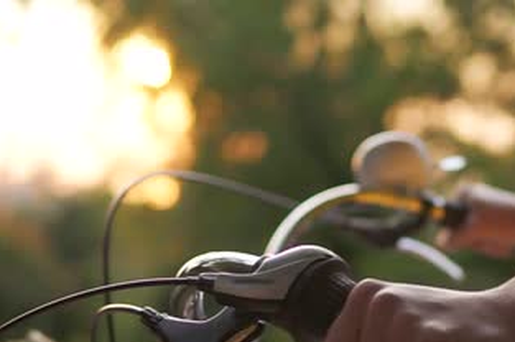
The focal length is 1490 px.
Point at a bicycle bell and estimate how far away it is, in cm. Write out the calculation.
Pixel: (392, 161)
Edge pixels: (351, 160), (433, 165)
Size in the image = sqrt((433 - 351)^2 + (165 - 160)^2) = 82 px
Physical size: about 6.6 cm
Depth = focal length * physical size / size in the image = 1490 * 6.6 / 82 = 119.9 cm
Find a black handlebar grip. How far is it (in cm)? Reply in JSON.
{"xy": [326, 309], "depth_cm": 66.0}
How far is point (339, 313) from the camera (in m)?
0.656
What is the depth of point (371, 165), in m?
1.185
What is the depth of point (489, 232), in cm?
124.8
